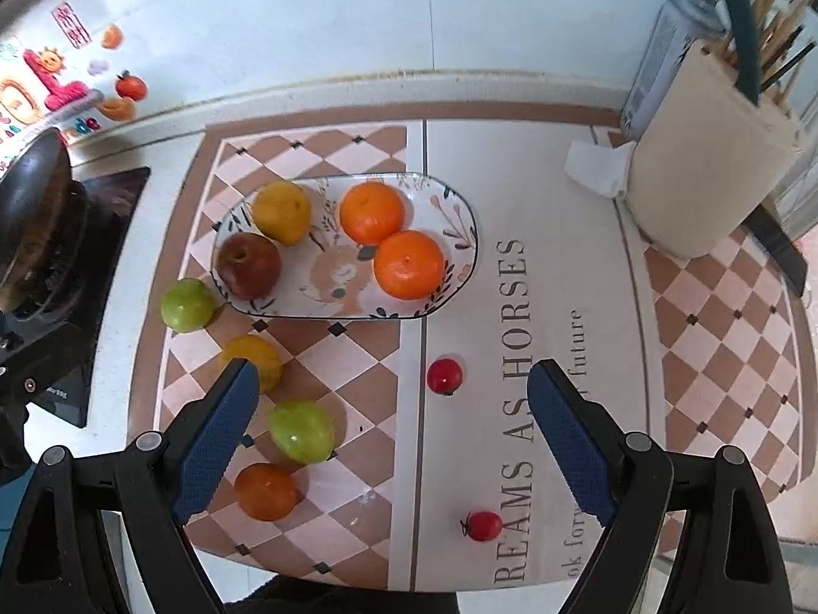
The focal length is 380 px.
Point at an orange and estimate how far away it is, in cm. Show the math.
Position in the image: (409, 260)
Opposite edges: (373, 264), (444, 264)
Size in the image = 444 - 373 = 71 px
Actual size ≈ 6.2 cm
Depth = focal length × actual size / size in the image = 380 × 6.2 / 71 = 33.2 cm
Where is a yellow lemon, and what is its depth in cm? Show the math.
Position in the image: (280, 208)
Opposite edges: (270, 237), (296, 185)
Size in the image = √((296 - 270)² + (237 - 185)²) = 58 px
Actual size ≈ 5.7 cm
Depth = focal length × actual size / size in the image = 380 × 5.7 / 58 = 37.3 cm
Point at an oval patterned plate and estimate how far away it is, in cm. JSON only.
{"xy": [328, 274], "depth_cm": 37.6}
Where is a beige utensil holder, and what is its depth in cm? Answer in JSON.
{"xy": [680, 188], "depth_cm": 28.3}
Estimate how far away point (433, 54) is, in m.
0.413
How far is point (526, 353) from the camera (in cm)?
32.8
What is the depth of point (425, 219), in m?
0.388
